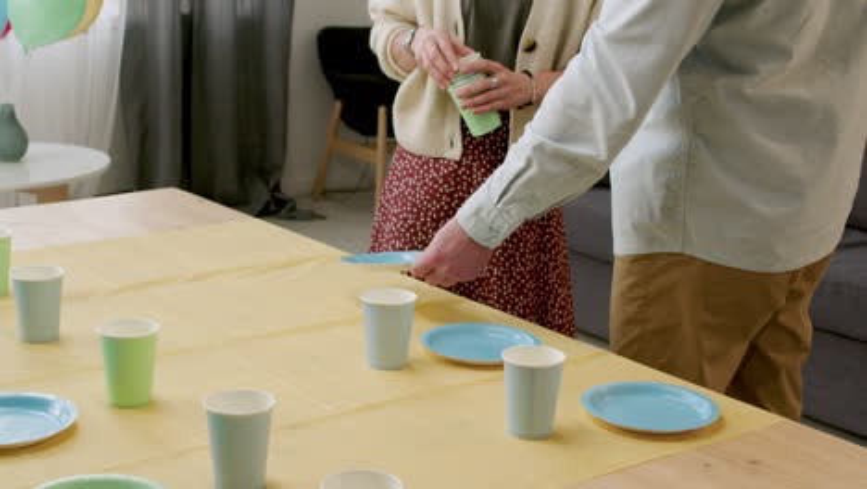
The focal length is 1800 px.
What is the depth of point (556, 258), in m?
3.480
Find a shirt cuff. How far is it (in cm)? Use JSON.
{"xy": [486, 221], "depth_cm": 280.5}
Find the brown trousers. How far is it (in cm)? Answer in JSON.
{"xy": [717, 325], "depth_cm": 288.8}
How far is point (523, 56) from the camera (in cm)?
338.6
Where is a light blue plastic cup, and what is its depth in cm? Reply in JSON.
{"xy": [532, 389], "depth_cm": 235.2}
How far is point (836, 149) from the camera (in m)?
2.835
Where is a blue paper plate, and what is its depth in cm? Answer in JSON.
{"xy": [651, 406], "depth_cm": 247.6}
